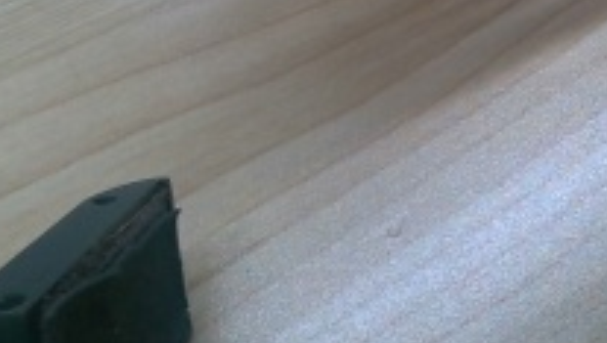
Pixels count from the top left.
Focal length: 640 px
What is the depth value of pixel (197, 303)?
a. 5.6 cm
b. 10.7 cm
b. 10.7 cm
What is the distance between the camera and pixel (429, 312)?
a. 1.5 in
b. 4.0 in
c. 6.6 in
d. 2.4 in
b. 4.0 in
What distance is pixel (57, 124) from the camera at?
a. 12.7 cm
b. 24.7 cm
a. 12.7 cm
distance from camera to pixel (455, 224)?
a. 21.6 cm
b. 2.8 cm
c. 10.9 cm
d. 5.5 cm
c. 10.9 cm
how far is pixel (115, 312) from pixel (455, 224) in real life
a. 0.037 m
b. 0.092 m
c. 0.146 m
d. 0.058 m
d. 0.058 m
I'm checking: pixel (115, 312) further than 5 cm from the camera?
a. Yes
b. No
a. Yes
